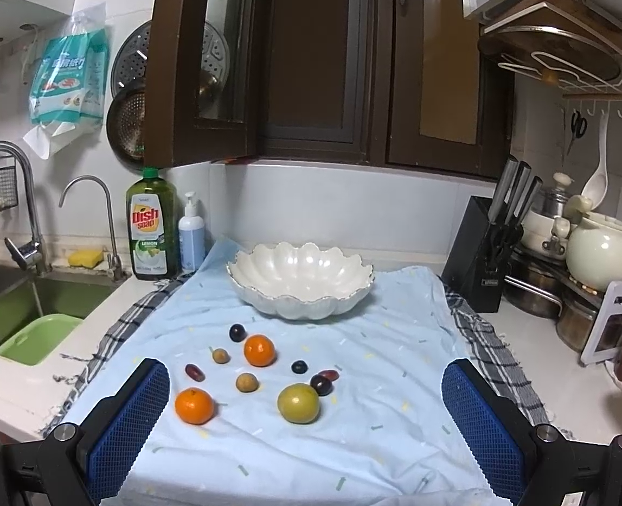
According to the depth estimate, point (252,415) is 0.360 m from the camera.
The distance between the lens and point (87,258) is 0.732 m.
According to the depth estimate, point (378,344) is 0.519 m from the camera.
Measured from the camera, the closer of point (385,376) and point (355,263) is point (385,376).
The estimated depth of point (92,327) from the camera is 0.490 m.
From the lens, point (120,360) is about 0.413 m away.
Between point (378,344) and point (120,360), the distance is 0.402 m.
